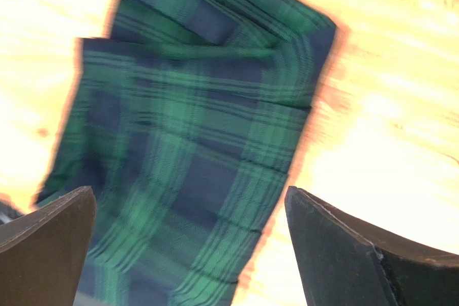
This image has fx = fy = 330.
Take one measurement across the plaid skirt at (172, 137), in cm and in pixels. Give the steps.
Real size ≈ 23.6 cm
Edge pixels: (73, 104), (287, 176)
Size in the image = √((287 − 73)² + (176 − 104)²) = 226 px
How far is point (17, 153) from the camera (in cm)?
41.5
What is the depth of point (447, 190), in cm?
26.6
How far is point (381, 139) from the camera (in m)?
0.276
